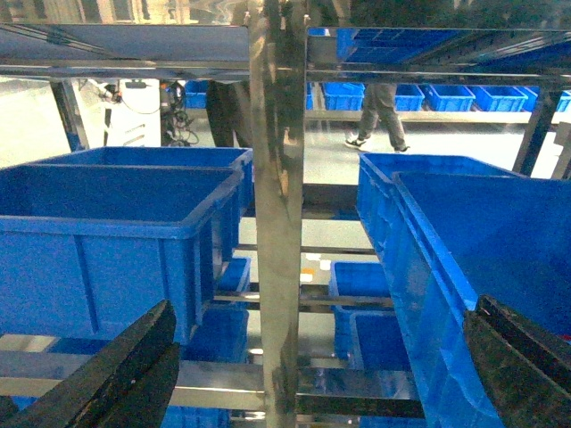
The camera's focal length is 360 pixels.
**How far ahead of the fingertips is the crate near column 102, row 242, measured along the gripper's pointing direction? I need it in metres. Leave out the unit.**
0.276

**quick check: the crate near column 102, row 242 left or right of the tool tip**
left

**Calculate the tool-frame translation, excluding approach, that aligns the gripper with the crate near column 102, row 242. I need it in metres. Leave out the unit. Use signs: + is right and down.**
(-0.230, 0.162)

